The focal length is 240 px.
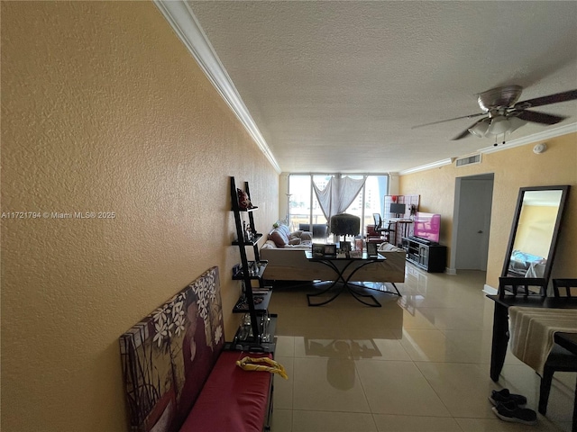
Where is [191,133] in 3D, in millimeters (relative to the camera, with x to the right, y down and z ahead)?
(-558, -475, 1358)

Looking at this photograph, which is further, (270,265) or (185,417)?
(270,265)

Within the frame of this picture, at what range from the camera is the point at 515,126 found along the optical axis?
1.94 meters

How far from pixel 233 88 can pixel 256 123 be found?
94cm

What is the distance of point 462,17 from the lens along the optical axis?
45.4 inches

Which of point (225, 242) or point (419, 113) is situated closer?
point (225, 242)

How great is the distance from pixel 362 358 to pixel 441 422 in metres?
0.75

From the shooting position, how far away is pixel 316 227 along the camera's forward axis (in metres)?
7.92

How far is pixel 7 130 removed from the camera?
0.50 m

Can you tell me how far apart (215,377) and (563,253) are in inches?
157

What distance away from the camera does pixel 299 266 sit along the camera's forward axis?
4.00 m

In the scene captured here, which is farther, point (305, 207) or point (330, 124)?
point (305, 207)

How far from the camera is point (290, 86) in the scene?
74.1 inches

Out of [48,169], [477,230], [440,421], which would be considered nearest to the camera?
[48,169]

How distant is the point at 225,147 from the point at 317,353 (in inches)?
85.3

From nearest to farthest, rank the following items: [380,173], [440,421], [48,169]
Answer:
[48,169], [440,421], [380,173]

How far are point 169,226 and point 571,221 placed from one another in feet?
13.8

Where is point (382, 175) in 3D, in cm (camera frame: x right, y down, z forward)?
(321, -137, 804)

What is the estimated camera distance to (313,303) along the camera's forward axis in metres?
3.56

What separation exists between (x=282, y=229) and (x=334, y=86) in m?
4.23

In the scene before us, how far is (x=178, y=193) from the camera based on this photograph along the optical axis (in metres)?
1.23

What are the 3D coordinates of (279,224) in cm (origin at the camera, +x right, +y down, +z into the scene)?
(-23, 23, 625)

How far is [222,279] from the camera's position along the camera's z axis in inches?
75.3
